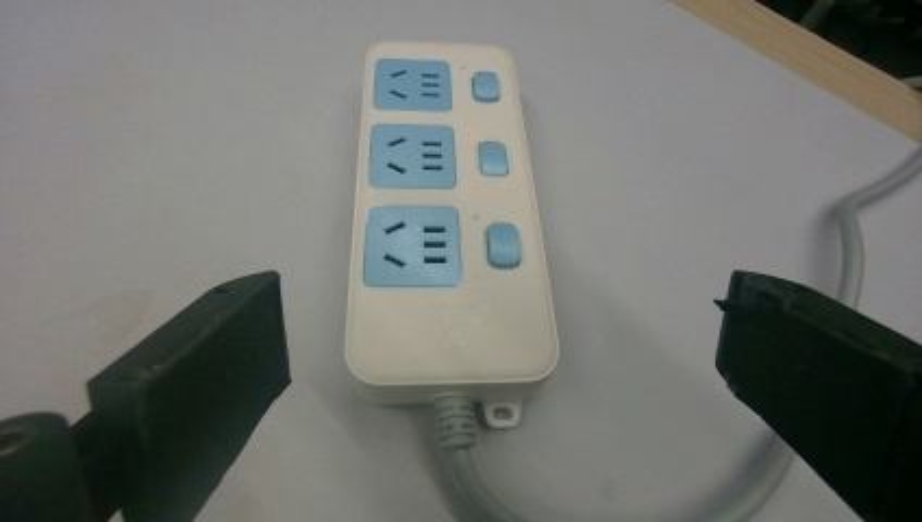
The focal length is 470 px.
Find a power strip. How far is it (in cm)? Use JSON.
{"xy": [449, 320], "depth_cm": 15.7}
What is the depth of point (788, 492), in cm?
16.7
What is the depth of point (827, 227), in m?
0.230
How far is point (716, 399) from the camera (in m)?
0.182
